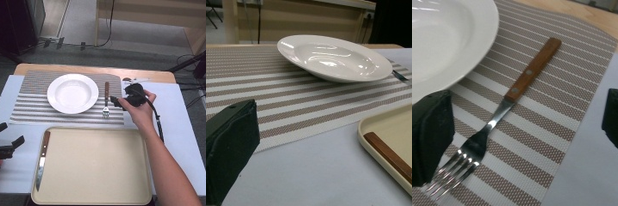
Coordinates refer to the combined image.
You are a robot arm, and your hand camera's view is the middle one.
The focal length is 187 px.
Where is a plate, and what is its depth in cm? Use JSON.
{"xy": [335, 58], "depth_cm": 39.9}
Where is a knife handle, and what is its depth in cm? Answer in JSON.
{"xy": [401, 167], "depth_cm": 17.2}
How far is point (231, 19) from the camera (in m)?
1.411
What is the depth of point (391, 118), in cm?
25.8
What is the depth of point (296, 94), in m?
0.266
